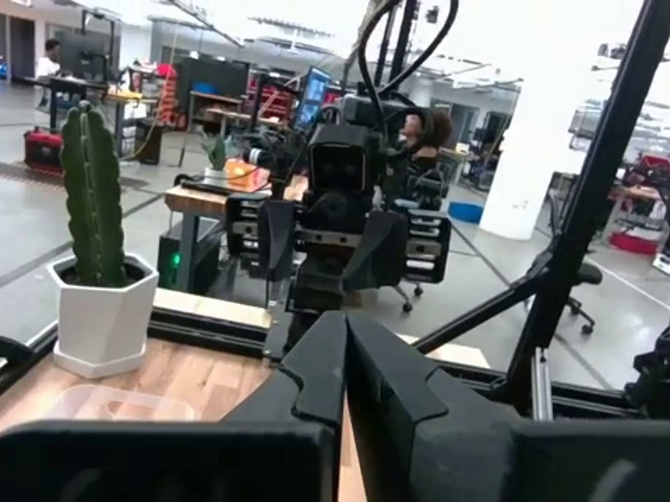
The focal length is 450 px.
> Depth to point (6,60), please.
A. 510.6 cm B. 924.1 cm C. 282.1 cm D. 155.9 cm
A.
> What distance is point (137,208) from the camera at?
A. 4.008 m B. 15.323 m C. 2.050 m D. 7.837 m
A.
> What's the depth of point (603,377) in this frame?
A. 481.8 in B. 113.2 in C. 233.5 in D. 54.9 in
B.
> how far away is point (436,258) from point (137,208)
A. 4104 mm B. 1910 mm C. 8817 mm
A.
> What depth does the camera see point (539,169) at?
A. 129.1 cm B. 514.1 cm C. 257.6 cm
B.
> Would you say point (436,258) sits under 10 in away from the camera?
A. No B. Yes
A.
